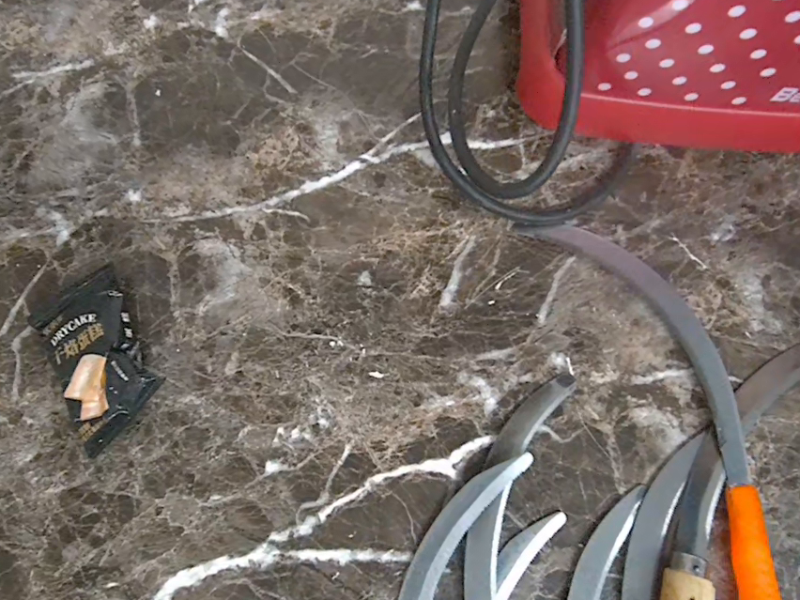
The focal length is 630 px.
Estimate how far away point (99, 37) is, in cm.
38.1
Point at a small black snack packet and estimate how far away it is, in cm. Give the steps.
Pixel: (106, 386)
Endpoints: (68, 288), (127, 427)
Apparent size = √((127 - 68)² + (427 - 288)²) = 151 px
Actual size ≈ 7.8 cm
Distance from the camera = focal length × actual size / apparent size = 630 × 7.8 / 151 = 32.5 cm
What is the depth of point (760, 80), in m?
0.306
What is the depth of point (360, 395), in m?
0.334
